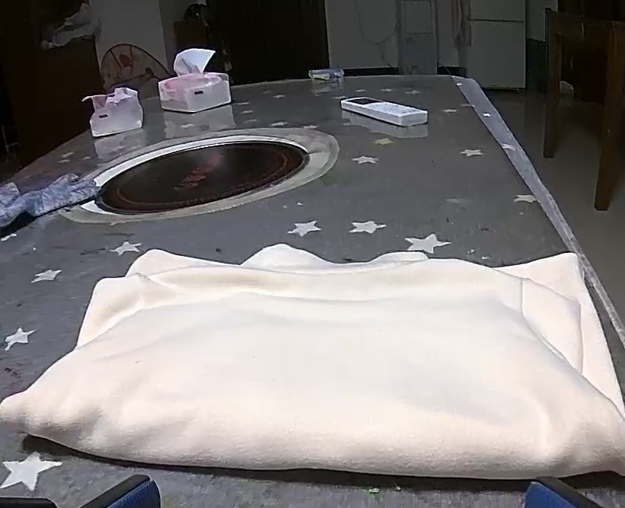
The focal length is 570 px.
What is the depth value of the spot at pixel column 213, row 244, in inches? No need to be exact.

17

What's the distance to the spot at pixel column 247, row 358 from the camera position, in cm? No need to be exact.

25

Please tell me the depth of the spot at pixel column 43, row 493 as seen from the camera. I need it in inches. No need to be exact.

8

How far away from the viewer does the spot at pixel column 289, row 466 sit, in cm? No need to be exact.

20

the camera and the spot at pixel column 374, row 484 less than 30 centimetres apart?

yes

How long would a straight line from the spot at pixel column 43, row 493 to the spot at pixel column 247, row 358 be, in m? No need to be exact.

0.11

